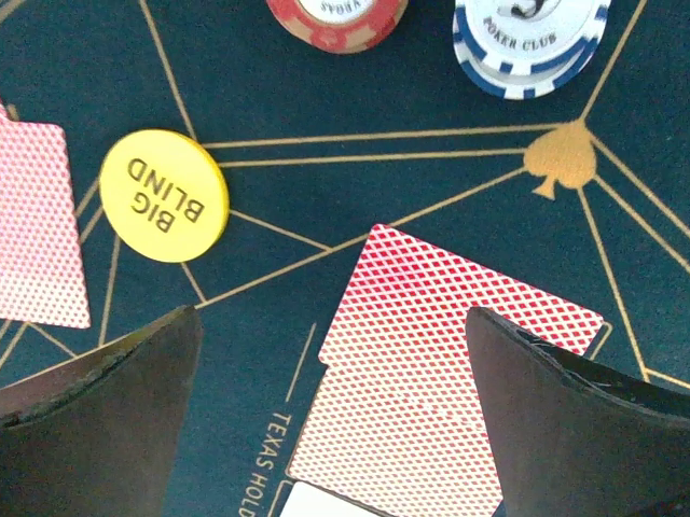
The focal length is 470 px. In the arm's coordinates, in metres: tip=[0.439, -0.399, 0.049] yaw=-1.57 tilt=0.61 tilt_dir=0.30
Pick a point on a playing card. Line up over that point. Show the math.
Playing card: at (1, 162)
Spot straight below the gripper: (345, 283)
Error right in the picture ≈ -0.142 m
Error up in the picture ≈ 0.044 m
Picture right, in the arm's axes = (cos(yaw), sin(yaw)) = (cos(-1.57), sin(-1.57)) = (0.001, -1.000)
Picture up, in the arm's axes = (-sin(yaw), cos(yaw)) = (1.000, 0.001)
Move = error right × picture right + error up × picture up = -0.142 × (0.001, -1.000) + 0.044 × (1.000, 0.001) = (0.044, 0.142) m
New position = tip + move = (0.439, -0.399) + (0.044, 0.142) = (0.483, -0.257) m
Distance to move = √(0.044² + 0.142²) = 0.149 m
Lined up before moving (within 0.02 m)? 0.149 ≥ 0.02, so no
